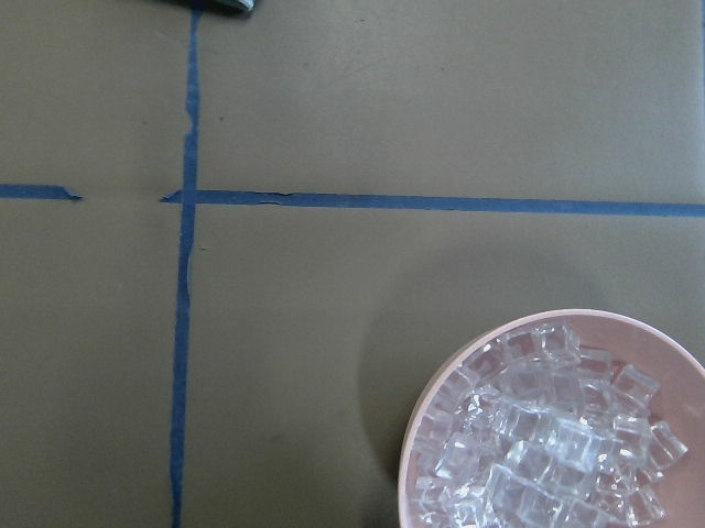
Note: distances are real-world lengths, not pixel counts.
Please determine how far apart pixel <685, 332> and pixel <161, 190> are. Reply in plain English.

16.2 inches or so.

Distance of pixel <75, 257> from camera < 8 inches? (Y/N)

N

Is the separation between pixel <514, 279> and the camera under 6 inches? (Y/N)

N

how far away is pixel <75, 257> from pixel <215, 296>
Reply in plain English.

About 4.0 inches apart.

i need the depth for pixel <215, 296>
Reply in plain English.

14.4 inches, roughly.

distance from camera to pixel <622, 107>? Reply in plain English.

Approximately 15.7 inches.

